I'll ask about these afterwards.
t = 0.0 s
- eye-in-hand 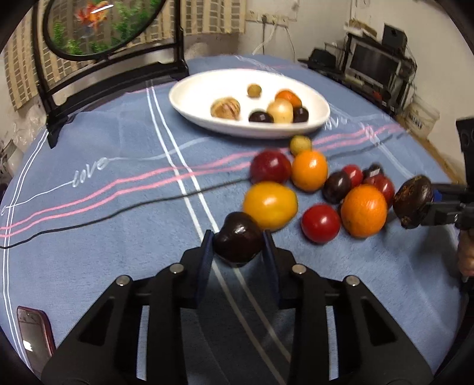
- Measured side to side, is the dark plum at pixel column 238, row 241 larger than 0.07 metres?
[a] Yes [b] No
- b
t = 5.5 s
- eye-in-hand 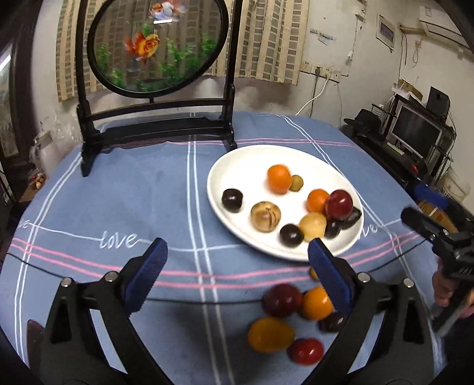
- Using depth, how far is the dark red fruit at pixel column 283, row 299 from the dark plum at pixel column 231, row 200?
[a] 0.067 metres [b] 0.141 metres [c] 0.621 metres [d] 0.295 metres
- b
